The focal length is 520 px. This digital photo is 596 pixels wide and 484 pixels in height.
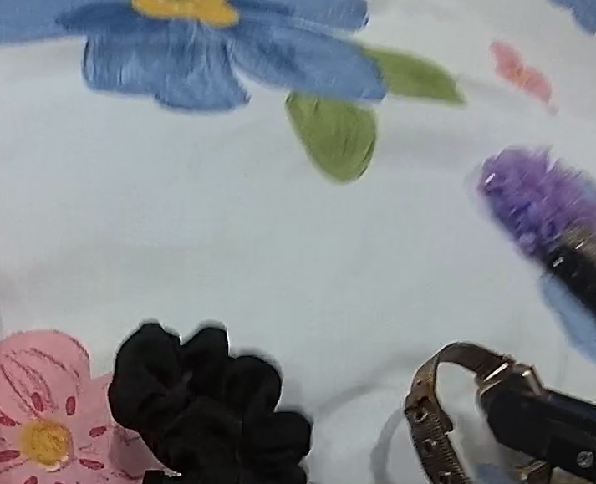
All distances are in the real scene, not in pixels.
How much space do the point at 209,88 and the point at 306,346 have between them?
0.147 meters

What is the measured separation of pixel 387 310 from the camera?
0.635 ft

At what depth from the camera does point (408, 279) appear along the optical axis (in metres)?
0.209

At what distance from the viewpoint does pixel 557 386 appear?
197mm

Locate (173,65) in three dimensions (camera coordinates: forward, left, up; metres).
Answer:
(0.258, 0.061, 0.096)

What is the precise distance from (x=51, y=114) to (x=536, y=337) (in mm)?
235

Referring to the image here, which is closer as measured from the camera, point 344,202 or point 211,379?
point 211,379

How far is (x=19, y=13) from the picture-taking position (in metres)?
0.250

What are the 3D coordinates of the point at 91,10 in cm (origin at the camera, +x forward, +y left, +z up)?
(27.1, 11.3, 14.5)

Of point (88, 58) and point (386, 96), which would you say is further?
point (386, 96)

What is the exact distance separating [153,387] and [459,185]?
21.0 centimetres

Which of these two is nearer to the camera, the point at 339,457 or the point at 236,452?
the point at 236,452

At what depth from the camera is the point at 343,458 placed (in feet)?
0.490

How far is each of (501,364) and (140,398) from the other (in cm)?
11.5

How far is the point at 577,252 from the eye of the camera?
0.805 feet

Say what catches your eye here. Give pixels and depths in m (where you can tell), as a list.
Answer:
- watch [443,444]
- black scrunchie [221,406]: 0.123 m

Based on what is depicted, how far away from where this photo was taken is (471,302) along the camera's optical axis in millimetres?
213

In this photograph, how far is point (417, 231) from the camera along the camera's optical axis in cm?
23.2
